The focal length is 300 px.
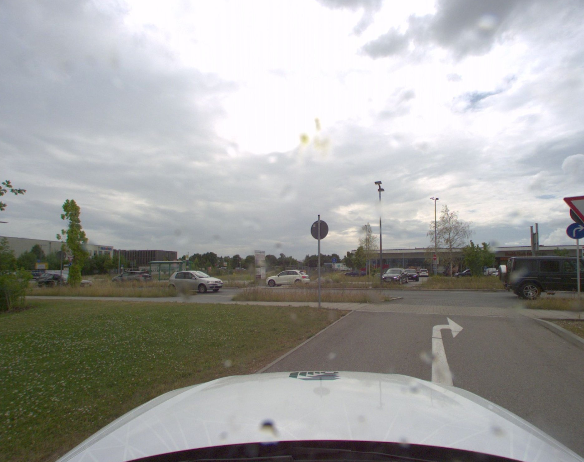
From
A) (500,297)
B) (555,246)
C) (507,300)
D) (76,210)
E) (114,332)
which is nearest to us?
(114,332)

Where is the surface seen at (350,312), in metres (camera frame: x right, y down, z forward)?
(1.77, 2.39, 8.72)

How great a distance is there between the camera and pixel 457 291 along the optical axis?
17.1 meters

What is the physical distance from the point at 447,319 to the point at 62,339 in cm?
841

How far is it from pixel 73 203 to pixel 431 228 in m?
32.0

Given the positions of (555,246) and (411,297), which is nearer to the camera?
(411,297)

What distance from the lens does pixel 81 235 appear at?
68.1 feet

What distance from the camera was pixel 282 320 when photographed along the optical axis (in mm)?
7600

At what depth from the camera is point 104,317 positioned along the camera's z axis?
7993mm

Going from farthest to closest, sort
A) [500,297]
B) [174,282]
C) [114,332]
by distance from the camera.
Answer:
1. [174,282]
2. [500,297]
3. [114,332]

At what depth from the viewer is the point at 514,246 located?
205 ft

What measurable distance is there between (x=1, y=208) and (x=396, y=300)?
15.1 meters

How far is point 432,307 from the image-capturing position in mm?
9779

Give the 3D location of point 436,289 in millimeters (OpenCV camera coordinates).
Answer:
(8816, 3533, 17622)

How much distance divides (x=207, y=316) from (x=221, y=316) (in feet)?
1.19

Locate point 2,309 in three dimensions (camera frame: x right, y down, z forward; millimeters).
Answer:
(-9261, 2527, 10115)

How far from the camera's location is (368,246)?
34944 millimetres

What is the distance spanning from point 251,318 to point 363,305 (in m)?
4.63

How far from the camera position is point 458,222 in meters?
30.6

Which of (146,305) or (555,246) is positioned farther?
(555,246)

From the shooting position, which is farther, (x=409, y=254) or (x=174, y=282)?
(x=409, y=254)

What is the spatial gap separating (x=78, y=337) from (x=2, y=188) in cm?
770

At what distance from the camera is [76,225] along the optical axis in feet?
68.2
